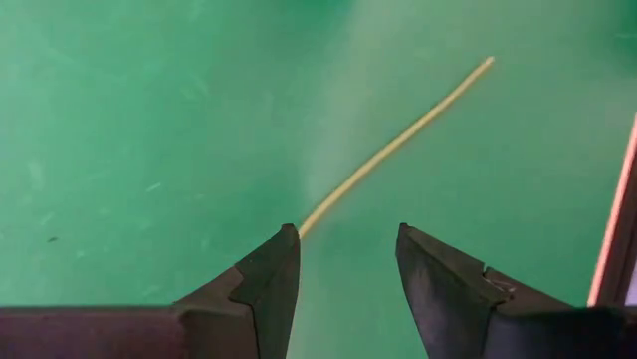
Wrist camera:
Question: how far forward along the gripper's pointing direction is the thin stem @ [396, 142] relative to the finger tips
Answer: 3.4 inches.

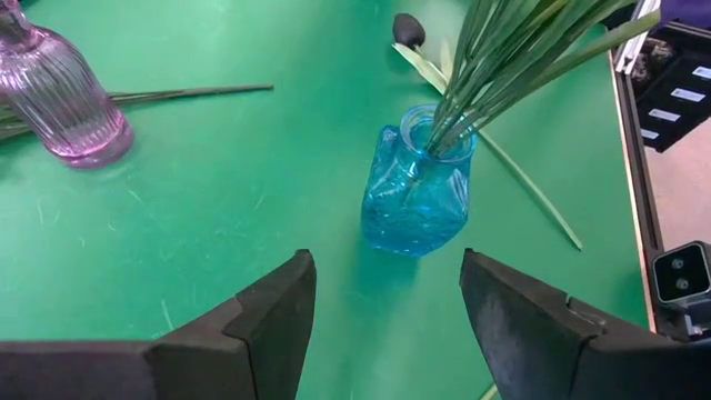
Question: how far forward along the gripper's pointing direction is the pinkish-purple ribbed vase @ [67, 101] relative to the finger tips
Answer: 7.0 inches.

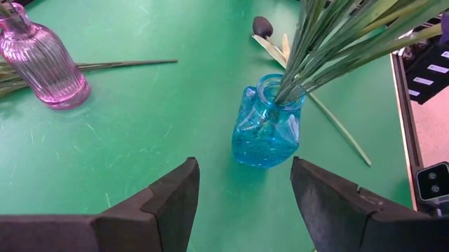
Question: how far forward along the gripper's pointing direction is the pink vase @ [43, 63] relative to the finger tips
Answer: 6.9 inches.

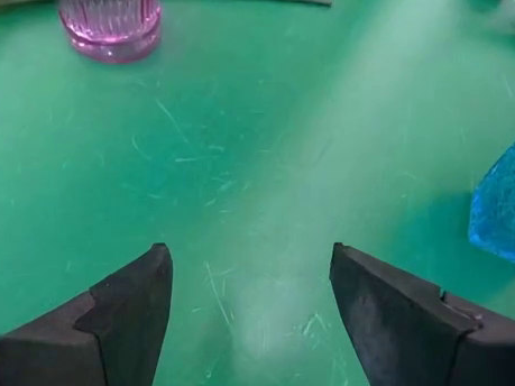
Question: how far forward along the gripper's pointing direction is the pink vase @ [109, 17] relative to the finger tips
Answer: 5.4 inches.

